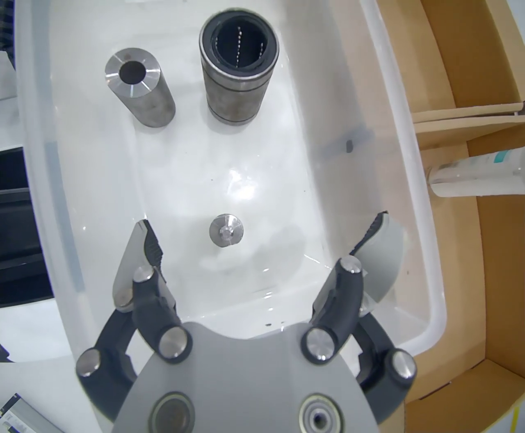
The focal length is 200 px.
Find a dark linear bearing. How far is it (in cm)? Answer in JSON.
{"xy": [238, 78], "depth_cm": 12.1}
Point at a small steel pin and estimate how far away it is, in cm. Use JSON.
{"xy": [227, 230], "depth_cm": 14.1}
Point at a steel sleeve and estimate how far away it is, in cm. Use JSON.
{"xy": [140, 92], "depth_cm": 13.2}
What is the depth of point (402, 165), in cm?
10.8
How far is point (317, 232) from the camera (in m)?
0.200
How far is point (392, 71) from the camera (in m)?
0.104
